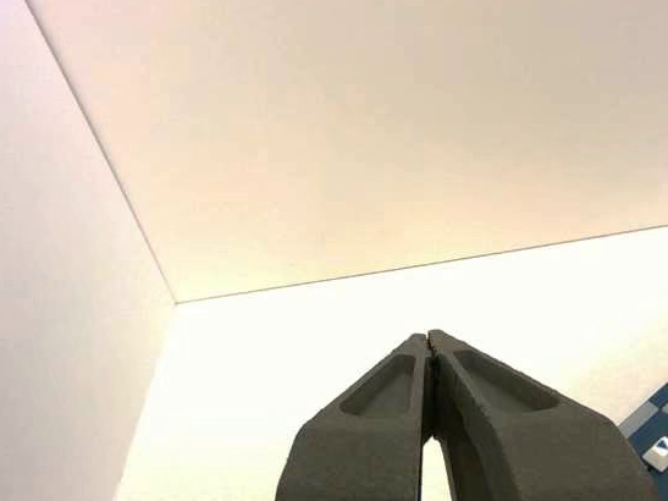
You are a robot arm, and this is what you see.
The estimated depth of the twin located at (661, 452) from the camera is 30.2 centimeters.
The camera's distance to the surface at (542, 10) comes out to 46.6 centimeters.
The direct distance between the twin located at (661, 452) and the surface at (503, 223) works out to 33.9 centimeters.
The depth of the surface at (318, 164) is 56.0 centimeters.
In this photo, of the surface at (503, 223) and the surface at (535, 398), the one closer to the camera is the surface at (535, 398).
